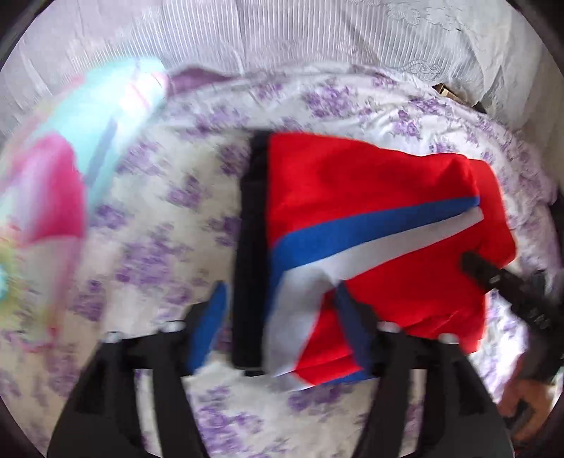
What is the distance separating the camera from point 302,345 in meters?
0.105

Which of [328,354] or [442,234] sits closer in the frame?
[328,354]

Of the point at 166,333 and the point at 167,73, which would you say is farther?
the point at 167,73

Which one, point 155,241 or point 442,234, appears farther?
point 155,241

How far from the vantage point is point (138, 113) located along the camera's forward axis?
0.728 feet

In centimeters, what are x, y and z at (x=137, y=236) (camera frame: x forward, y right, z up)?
(18.7, -14.6, -0.5)

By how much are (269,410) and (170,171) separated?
0.870 ft

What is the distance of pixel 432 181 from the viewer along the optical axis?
0.142 meters

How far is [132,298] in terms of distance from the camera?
0.154 meters

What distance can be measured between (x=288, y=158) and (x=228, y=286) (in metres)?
0.116

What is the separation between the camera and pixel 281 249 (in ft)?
0.432

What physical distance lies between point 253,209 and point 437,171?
162 millimetres

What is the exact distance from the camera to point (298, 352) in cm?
10.3

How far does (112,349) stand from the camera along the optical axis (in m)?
0.054

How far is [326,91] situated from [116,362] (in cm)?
33.0

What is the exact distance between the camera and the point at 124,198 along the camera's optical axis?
0.676ft

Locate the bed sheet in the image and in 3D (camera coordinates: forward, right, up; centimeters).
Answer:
[169,226], at (19.8, -11.1, 0.5)

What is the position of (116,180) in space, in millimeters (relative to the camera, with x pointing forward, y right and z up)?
(216, -211, 66)

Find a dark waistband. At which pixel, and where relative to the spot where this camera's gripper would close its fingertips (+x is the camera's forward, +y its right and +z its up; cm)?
(252, 246), offset (3.3, -2.1, 2.3)
